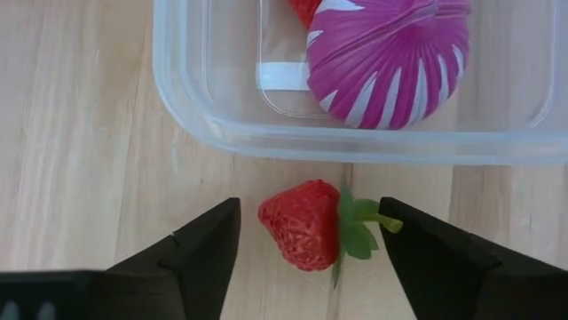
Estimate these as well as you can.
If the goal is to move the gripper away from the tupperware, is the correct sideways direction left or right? Right
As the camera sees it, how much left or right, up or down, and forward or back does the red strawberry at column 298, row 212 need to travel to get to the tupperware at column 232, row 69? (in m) 0.028 meters to the left / 0.058 meters up / 0.029 meters forward
